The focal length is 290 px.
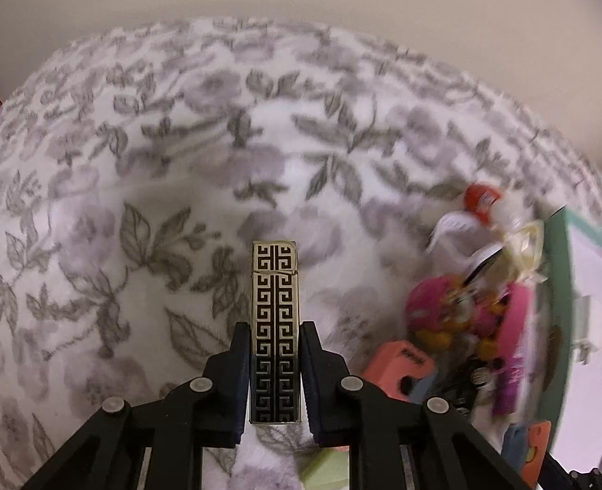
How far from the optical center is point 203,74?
0.846 feet

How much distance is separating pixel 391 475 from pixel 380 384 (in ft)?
0.321

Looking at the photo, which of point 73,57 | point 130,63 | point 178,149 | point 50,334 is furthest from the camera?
point 73,57

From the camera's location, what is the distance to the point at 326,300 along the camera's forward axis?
0.173m

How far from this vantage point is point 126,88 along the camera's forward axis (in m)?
0.252

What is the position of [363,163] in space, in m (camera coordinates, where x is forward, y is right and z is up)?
(0.214, 0.049, 0.063)

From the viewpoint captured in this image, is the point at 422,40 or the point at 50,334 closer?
the point at 50,334

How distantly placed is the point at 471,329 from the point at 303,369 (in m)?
0.109

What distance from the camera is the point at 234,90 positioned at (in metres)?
0.245

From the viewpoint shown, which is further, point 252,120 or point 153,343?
point 252,120

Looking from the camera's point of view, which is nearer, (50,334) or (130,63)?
(50,334)

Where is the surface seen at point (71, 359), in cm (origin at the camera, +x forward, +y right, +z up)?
(14.0, -15.9, -8.0)

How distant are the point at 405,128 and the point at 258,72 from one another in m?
0.158

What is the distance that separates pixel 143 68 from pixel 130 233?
243 mm

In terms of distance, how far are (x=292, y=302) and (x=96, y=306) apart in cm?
14.5

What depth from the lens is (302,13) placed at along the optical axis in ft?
1.027

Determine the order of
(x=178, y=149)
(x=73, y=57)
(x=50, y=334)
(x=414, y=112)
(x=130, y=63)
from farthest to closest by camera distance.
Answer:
1. (x=73, y=57)
2. (x=130, y=63)
3. (x=414, y=112)
4. (x=178, y=149)
5. (x=50, y=334)

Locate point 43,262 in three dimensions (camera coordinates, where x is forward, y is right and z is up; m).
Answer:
(0.165, -0.211, -0.012)

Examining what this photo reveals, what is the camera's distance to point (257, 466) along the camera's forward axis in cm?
13.0

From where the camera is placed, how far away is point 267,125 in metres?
0.226

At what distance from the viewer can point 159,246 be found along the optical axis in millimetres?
178

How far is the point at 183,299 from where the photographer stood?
166 mm

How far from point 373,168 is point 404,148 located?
40 mm
